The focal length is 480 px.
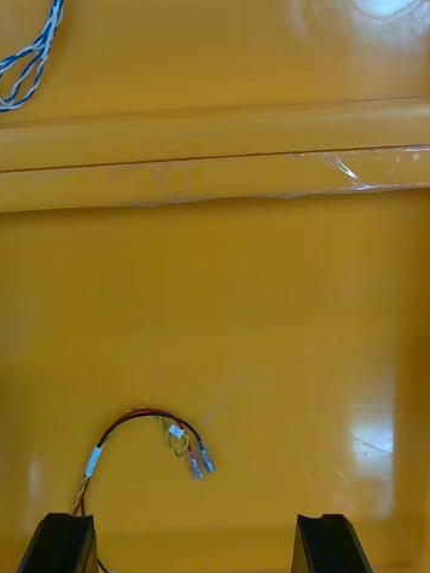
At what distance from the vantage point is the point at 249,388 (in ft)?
0.94

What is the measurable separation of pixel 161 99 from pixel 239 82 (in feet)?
0.13

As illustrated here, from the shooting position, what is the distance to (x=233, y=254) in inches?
10.31

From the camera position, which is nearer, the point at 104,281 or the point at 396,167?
the point at 396,167

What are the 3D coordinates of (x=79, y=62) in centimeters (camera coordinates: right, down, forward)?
(-6.6, -10.8, 22.9)

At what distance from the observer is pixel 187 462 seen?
0.30 metres

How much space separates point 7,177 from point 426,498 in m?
0.32

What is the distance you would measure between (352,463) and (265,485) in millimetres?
58

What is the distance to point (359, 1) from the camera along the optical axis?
228mm

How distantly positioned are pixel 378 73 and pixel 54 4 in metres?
0.16

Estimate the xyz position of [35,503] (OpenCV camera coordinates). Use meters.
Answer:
(-0.119, 0.144, 0.307)

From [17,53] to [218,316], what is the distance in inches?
6.55

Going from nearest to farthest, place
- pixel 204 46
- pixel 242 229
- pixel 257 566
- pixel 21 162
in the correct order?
pixel 21 162 → pixel 204 46 → pixel 242 229 → pixel 257 566

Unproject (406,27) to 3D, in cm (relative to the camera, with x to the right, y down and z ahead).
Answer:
(9.2, -12.4, 23.3)

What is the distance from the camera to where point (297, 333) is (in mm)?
278

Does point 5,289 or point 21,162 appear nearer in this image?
point 21,162

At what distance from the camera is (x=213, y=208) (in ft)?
0.83

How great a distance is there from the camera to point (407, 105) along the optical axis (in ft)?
0.60

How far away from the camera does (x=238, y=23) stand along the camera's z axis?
228mm

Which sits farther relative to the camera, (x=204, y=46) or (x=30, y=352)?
(x=30, y=352)

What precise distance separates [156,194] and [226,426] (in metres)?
0.17

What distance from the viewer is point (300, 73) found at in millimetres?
236

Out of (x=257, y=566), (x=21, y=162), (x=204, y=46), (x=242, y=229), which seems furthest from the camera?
(x=257, y=566)
